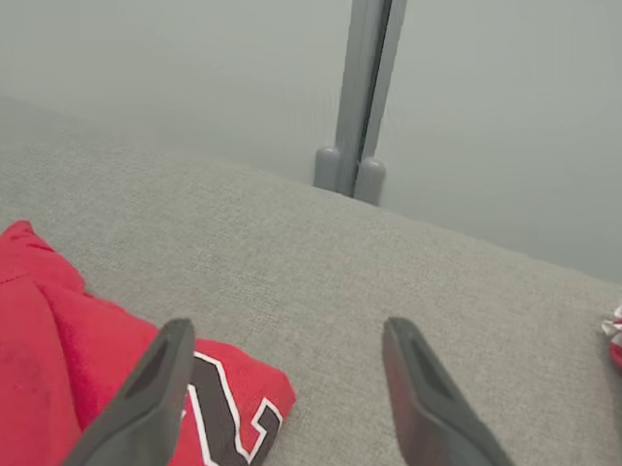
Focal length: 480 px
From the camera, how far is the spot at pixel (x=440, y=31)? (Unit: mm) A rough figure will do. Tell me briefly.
615 mm, roughly.
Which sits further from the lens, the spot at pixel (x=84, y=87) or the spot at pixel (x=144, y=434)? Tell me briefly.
My answer is the spot at pixel (x=84, y=87).
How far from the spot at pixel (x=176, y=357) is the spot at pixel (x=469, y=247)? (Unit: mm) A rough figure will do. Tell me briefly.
It comes to 327 mm.
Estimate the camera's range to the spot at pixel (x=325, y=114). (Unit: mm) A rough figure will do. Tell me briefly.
The spot at pixel (x=325, y=114) sits about 737 mm away.
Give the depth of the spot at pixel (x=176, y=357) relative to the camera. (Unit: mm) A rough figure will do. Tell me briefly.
Roughly 89 mm from the viewpoint.
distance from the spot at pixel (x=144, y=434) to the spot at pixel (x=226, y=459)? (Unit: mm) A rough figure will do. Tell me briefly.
About 121 mm, straight-line.
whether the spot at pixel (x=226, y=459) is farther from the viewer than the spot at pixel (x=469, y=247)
no
